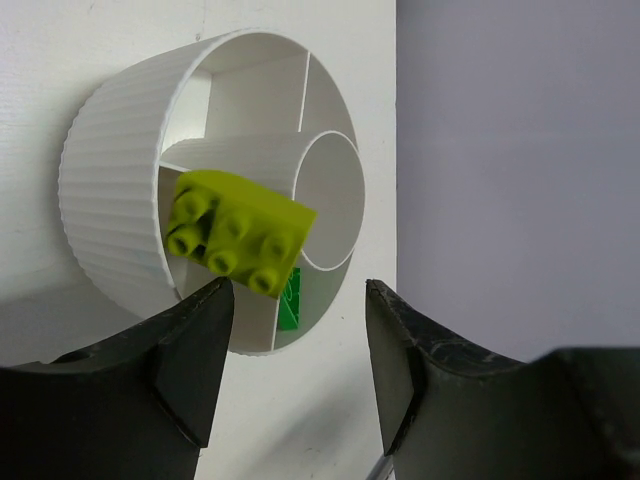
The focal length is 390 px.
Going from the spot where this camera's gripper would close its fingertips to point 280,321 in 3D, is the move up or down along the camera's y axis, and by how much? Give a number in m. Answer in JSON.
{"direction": "down", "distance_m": 0.023}

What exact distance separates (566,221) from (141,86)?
0.513 m

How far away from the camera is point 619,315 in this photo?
47.8 centimetres

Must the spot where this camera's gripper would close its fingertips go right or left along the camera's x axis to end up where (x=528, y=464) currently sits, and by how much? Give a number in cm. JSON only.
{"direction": "right", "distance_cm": 2.9}

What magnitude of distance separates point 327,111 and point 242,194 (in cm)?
10.7

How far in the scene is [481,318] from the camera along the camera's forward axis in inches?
22.40

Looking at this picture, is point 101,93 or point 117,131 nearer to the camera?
point 117,131

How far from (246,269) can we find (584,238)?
0.495 meters

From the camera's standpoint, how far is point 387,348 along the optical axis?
10.2 centimetres

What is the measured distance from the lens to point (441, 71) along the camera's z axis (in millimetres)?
528

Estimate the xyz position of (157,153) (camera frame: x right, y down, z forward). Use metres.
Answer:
(-0.051, -0.030, 0.129)

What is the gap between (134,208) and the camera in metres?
0.134

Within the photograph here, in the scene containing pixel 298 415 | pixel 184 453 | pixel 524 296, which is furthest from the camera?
pixel 524 296

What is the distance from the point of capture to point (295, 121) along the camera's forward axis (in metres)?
0.192

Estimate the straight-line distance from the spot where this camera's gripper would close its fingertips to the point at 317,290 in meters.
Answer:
0.090

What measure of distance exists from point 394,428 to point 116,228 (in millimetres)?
115

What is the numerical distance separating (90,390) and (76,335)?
175 millimetres

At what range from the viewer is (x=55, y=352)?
7.64 inches

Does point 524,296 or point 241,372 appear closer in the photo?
point 241,372

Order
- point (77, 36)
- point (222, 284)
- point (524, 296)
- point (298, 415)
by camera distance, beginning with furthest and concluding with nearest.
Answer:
1. point (524, 296)
2. point (298, 415)
3. point (77, 36)
4. point (222, 284)

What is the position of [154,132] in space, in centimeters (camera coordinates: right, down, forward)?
(-5.3, -3.7, 13.0)

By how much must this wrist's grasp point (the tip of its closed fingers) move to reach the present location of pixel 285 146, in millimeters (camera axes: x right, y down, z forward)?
(-6, -57, 12)

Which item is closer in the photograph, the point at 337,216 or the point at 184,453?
the point at 184,453

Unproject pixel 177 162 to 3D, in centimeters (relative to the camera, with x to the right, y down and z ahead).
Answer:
(-6.5, -3.9, 18.9)

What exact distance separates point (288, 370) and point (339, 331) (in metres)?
0.093

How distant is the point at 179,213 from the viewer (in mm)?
138

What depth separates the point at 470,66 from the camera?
1.668 ft
